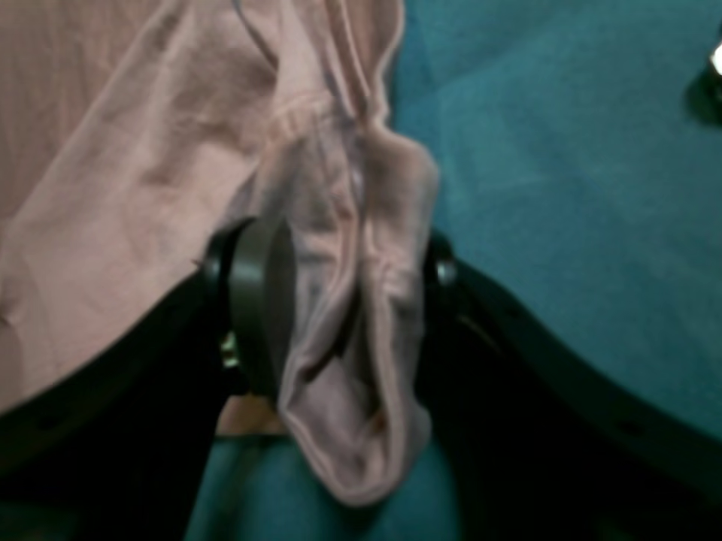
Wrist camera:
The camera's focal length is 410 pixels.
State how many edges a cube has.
12 edges

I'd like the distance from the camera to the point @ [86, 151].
14.6 cm

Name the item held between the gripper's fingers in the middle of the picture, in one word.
Cloth

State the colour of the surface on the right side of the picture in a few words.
Teal, or dark blue-green

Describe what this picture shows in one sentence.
A black gripper is pinching a fold of pinkish-beige fabric above a teal surface.

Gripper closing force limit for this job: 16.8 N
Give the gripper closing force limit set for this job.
16.8 N

